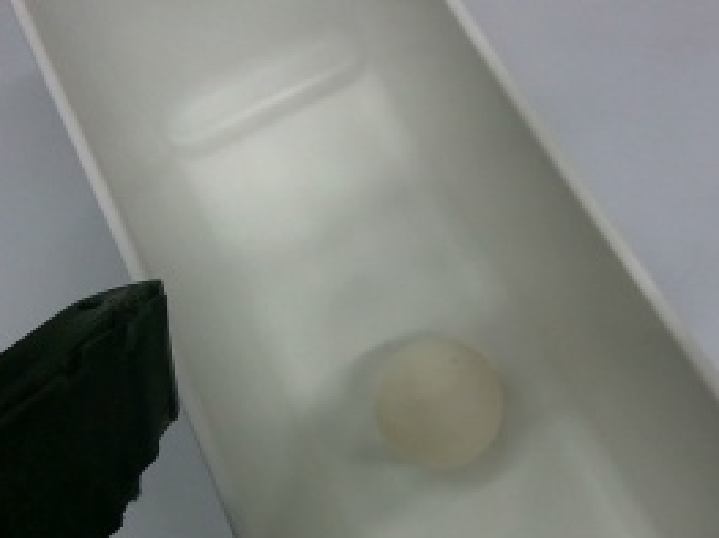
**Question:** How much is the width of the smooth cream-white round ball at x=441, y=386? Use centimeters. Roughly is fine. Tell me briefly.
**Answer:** roughly 4 centimeters

